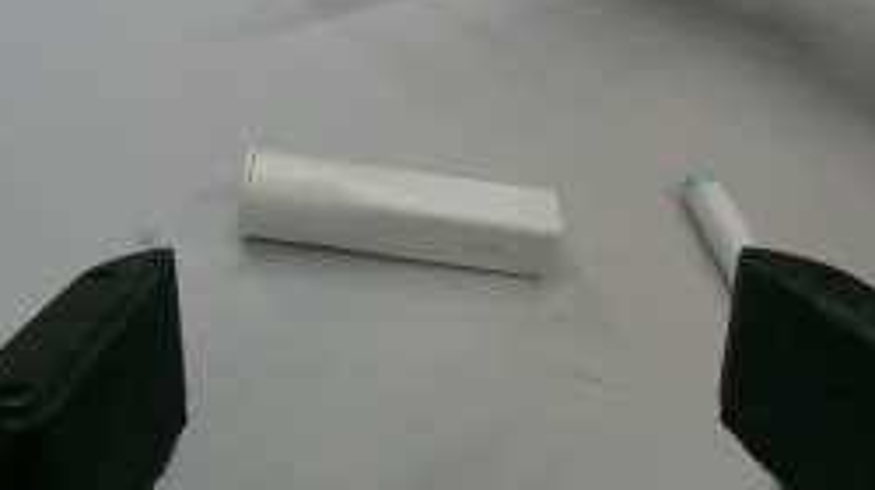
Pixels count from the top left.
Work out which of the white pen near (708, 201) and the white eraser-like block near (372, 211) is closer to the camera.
the white eraser-like block
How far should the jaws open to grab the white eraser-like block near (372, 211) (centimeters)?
2.2 cm
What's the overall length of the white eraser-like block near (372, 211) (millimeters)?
85 mm
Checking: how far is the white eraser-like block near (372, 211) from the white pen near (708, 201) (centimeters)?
11.2 cm
